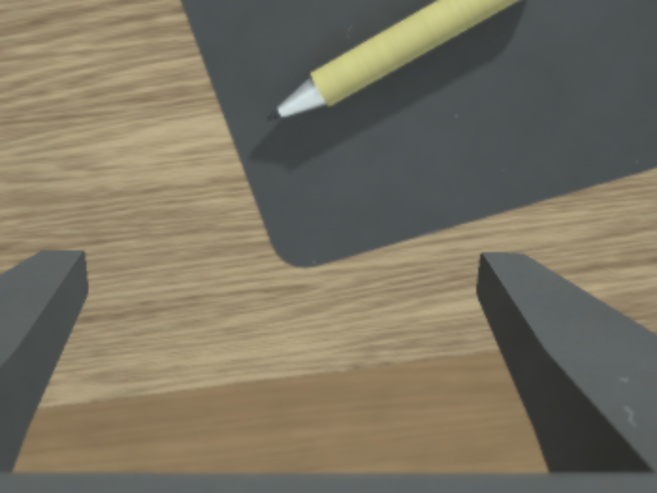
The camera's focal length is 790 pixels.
> What's the 3D distance the point at [304, 441] to the marker @ [416, 34]?
A) 139.4 cm B) 282.0 cm C) 198.3 cm D) 98.0 cm
D)
> I want to know how far the point at [603, 38] is from the camera.
A) 23.2 cm B) 35.5 cm
B)
> Give me the range from the camera to the marker @ [416, 34].
A) 33.3 cm B) 50.3 cm
A)
> Estimate the true distance between the point at [57, 175] and the point at [471, 433].
A) 99.2 cm B) 54.7 cm C) 30.2 cm D) 16.6 cm
A)
> Tell me the distance from the viewpoint to the point at [200, 21].
A) 18.8 cm B) 34.1 cm
B)
> If you measured from the camera, would the point at [57, 175] or the point at [471, 433] be closer?
A) the point at [57, 175] B) the point at [471, 433]
A)
> Report the depth difference of the point at [304, 441] with respect to the point at [140, 36].
A) 620.5 cm B) 324.3 cm C) 88.6 cm D) 169.5 cm
C)
> what's the real distance the point at [200, 21] to the point at [603, 38]
A) 18.0 cm B) 40.1 cm C) 26.9 cm
A)
